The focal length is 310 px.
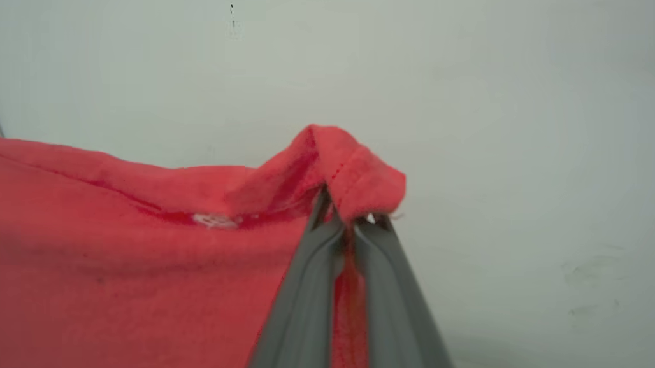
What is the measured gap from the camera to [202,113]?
2.012ft

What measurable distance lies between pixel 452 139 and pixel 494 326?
0.399 meters

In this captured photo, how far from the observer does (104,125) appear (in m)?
0.705

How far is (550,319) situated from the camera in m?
0.569

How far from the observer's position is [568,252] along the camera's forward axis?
50.9 cm

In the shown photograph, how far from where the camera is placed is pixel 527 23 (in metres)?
0.398

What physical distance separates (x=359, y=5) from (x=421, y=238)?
414mm

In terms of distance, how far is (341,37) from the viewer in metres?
0.481

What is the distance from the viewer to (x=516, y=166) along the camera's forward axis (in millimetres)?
479

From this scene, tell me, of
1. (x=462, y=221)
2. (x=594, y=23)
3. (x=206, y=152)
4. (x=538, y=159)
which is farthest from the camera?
(x=206, y=152)

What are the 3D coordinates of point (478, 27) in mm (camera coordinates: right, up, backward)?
(215, 224, -417)

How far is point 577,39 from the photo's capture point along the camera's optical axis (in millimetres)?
387

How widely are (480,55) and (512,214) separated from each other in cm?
26.8

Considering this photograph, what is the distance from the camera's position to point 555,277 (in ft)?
1.753

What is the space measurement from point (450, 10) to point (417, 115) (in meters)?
0.158

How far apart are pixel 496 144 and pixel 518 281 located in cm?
26.8

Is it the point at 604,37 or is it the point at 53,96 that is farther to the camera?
the point at 53,96

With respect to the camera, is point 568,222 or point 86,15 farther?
point 86,15

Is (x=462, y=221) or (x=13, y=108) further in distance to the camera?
(x=13, y=108)

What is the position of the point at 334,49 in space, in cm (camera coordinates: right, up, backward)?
(1.1, 21.6, -49.1)

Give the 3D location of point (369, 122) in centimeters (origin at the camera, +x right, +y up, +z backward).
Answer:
(7.2, 10.4, -52.1)

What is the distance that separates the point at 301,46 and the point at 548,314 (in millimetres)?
663

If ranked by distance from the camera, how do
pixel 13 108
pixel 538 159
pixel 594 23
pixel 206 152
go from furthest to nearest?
1. pixel 13 108
2. pixel 206 152
3. pixel 538 159
4. pixel 594 23
